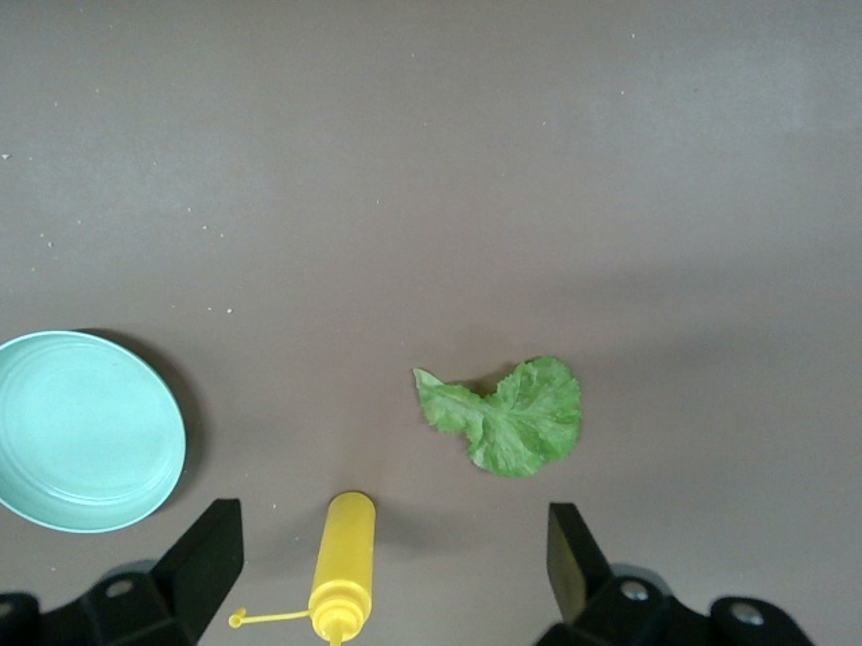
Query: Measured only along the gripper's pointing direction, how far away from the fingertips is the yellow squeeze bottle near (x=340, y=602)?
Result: 20.1cm
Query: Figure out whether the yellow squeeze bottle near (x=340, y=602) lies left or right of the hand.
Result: left
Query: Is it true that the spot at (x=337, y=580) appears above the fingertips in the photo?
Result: no
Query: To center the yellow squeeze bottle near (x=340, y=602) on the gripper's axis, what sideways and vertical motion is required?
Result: 5.7cm to the left, then 17.0cm down
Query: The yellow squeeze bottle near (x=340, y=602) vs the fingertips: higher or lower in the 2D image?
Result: lower
